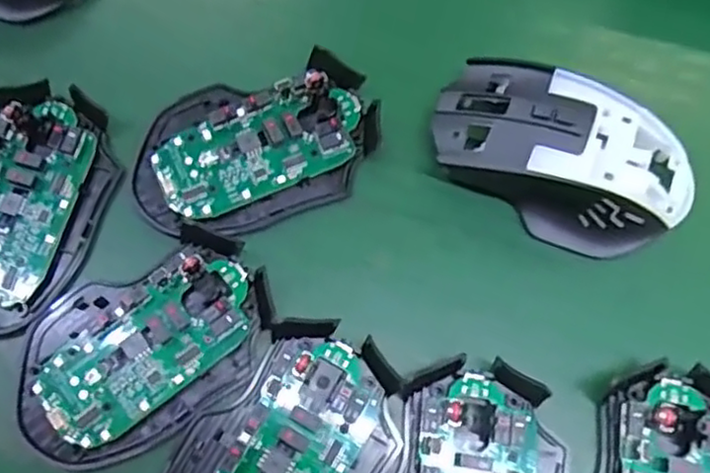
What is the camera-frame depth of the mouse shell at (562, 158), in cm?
28.7
